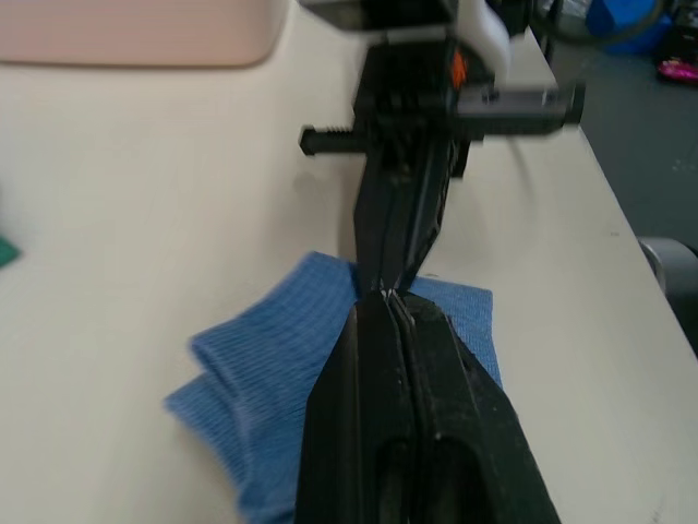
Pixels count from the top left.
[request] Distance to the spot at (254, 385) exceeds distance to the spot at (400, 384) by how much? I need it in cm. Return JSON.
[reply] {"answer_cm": 6.3}
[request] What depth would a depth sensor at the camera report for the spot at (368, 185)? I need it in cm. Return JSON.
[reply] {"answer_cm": 16.7}
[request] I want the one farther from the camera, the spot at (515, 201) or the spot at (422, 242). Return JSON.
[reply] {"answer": "spot at (515, 201)"}
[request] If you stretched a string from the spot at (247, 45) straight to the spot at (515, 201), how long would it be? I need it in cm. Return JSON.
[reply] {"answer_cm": 19.7}
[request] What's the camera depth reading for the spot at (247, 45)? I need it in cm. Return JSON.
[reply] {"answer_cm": 28.1}
